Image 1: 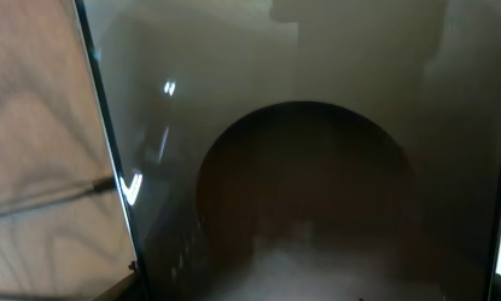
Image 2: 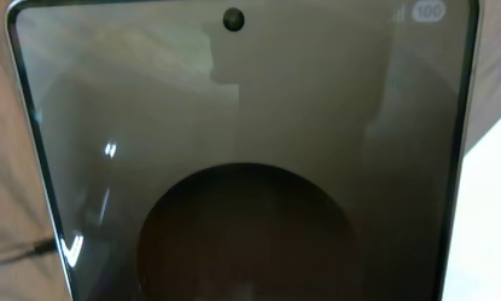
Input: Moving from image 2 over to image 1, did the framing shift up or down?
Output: Down.
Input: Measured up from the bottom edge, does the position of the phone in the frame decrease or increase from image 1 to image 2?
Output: Decrease.
